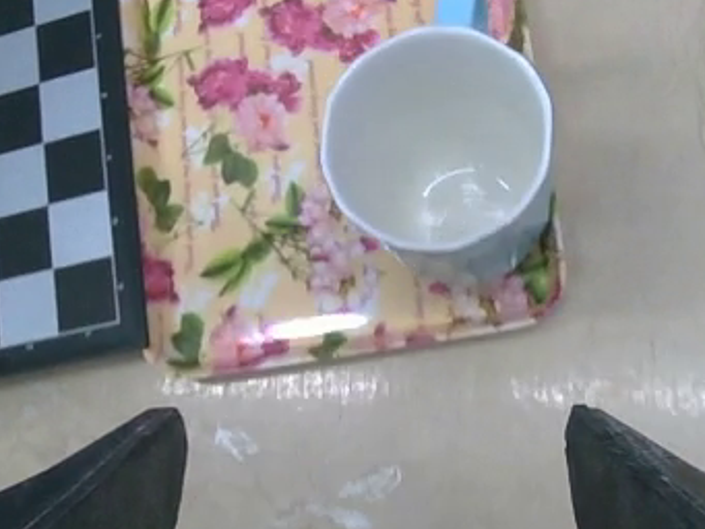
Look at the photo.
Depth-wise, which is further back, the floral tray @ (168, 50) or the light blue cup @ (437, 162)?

Farther: the floral tray

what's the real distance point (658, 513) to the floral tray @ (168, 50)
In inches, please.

Just about 16.4 inches.

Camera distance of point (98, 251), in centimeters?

The depth is 42.7 centimeters.

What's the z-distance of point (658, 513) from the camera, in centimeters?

Its depth is about 9.8 centimeters.

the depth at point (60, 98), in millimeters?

I'd say 455 millimeters.

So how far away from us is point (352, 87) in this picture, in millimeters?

I'd estimate 301 millimeters.

